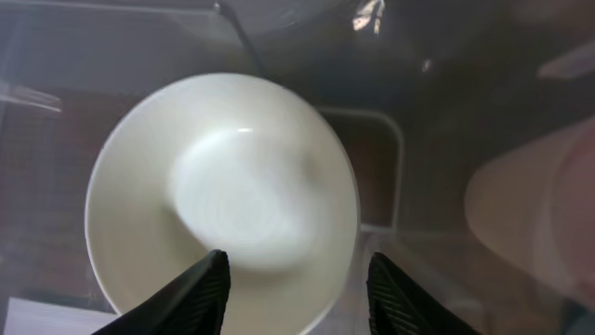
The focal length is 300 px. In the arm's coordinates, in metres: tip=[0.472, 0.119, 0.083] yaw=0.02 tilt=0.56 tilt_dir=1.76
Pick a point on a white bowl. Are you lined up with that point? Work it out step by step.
White bowl: pixel (224, 196)
Spot straight below the gripper: (308, 246)
Error right in the picture ~ -0.047 m
Error up in the picture ~ 0.026 m
Picture right, in the arm's axes = (cos(yaw), sin(yaw)) = (cos(0.02), sin(0.02)) = (1.000, 0.020)
Picture up, in the arm's axes = (-sin(yaw), cos(yaw)) = (-0.020, 1.000)
Move = error right * picture right + error up * picture up = -0.047 * (1.000, 0.020) + 0.026 * (-0.020, 1.000) = (-0.048, 0.025) m
Goal = tip + move = (0.472, 0.119) + (-0.048, 0.025) = (0.424, 0.144) m
Distance to move = sqrt((-0.048)**2 + 0.025**2) = 0.054 m
Lined up (within 0.02 m)? 0.054 >= 0.02, so no
